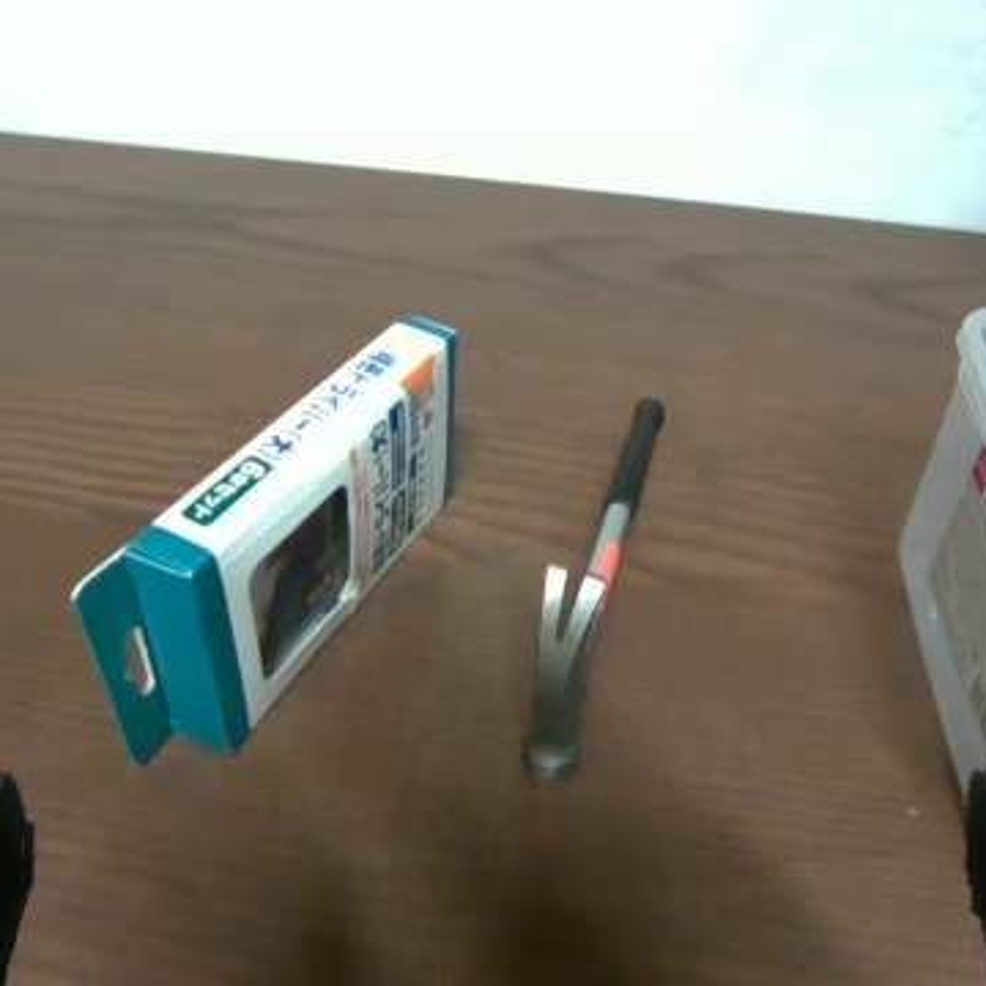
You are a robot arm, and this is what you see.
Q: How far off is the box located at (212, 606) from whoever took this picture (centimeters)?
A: 22.4 centimeters
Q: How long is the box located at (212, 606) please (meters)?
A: 0.144 meters
